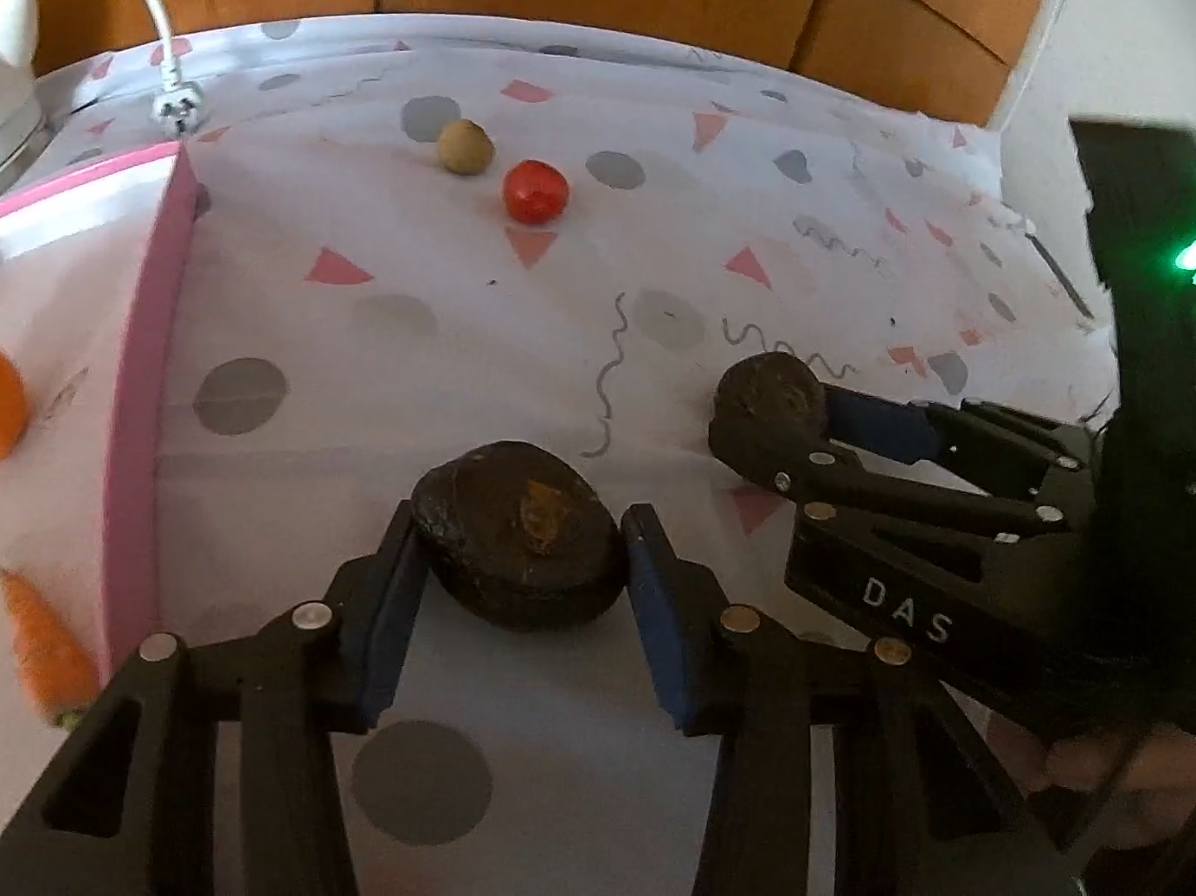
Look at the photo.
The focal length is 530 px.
Is the dark brown round fruit located at (x=520, y=538) too wide for a 80 mm grip?
[A] No [B] Yes
-> [A]
Given the pink-rimmed tray located at (x=78, y=519), is the dark brown round fruit located at (x=520, y=538) left or right of it in the image?
[A] right [B] left
-> [A]
